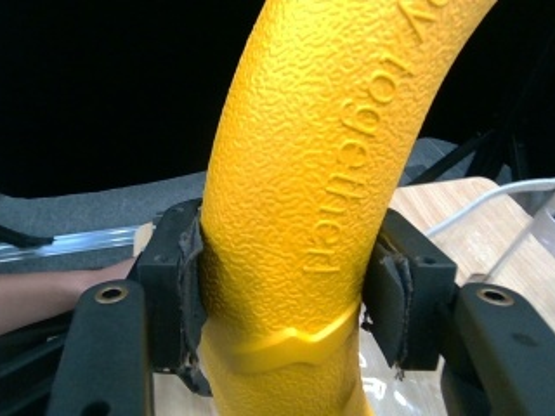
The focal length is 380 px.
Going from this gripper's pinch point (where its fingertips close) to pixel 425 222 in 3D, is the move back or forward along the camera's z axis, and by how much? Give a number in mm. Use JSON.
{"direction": "forward", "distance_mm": 482}

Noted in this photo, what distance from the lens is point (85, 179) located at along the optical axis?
1325 millimetres

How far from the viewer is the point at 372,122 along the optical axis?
0.223ft

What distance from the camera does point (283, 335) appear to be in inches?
3.17

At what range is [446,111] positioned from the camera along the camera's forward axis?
152.1 centimetres

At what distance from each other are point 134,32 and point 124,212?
2.191ft

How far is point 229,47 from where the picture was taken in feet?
3.614

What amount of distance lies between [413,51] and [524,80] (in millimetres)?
1401

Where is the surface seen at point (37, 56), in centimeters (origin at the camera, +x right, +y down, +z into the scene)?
(-67.5, -42.7, 100.2)

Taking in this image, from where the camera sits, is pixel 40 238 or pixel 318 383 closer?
pixel 318 383

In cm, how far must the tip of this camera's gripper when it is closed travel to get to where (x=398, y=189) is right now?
57.6

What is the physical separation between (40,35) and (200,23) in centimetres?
43.4

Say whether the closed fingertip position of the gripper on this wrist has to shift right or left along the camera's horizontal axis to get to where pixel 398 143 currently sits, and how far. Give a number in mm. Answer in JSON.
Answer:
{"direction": "right", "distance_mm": 22}

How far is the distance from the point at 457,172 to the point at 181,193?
1.183 metres

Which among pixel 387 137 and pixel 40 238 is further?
pixel 40 238

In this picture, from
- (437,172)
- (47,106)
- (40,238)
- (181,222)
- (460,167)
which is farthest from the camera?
(460,167)

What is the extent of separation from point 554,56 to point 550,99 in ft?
0.566

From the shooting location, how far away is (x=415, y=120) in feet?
0.234

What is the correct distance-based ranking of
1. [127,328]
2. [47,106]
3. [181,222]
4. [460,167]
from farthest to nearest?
[460,167] → [47,106] → [181,222] → [127,328]

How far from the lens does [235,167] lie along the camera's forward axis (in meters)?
0.073

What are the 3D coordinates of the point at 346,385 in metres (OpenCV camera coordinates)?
(0.016, 0.043, 0.093)

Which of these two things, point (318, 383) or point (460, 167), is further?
point (460, 167)

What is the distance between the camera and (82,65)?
1.043 m

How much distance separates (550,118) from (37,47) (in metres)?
1.574

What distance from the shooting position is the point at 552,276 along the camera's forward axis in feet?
1.674

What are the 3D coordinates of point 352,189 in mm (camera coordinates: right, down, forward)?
(14, -3, 72)

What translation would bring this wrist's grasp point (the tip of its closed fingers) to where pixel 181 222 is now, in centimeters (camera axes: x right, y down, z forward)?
(-2.2, -0.3, -2.6)
